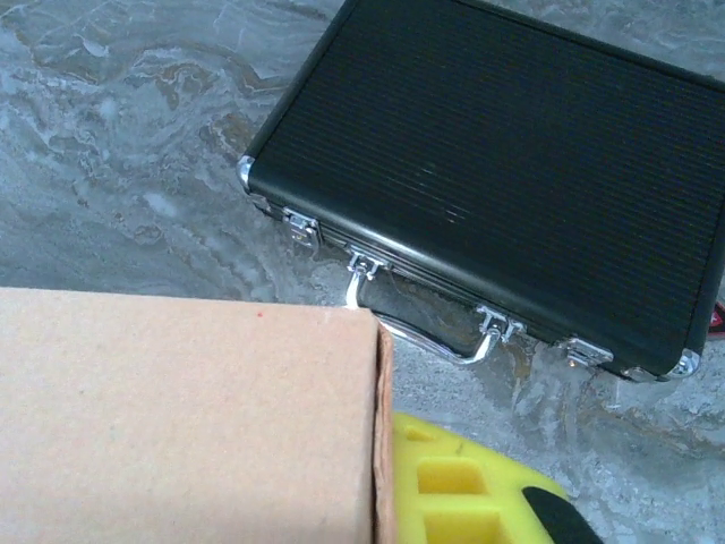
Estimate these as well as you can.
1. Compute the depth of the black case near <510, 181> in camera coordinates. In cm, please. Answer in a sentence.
The camera sees the black case near <510, 181> at a depth of 27.2 centimetres.
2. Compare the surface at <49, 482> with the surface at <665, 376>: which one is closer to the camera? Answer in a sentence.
From the camera's viewpoint, the closer of the surface at <49, 482> and the surface at <665, 376> is the surface at <49, 482>.
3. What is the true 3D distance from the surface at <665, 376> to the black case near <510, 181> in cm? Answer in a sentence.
Between the surface at <665, 376> and the black case near <510, 181>, the distance is 14.1 centimetres.
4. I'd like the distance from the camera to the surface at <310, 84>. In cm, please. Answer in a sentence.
The camera sees the surface at <310, 84> at a depth of 30.0 centimetres.
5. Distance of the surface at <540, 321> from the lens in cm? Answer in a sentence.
Along the camera's viewing axis, the surface at <540, 321> is 26.0 centimetres out.
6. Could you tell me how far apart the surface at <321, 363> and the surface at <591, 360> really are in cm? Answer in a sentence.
The distance from the surface at <321, 363> to the surface at <591, 360> is 25.1 centimetres.
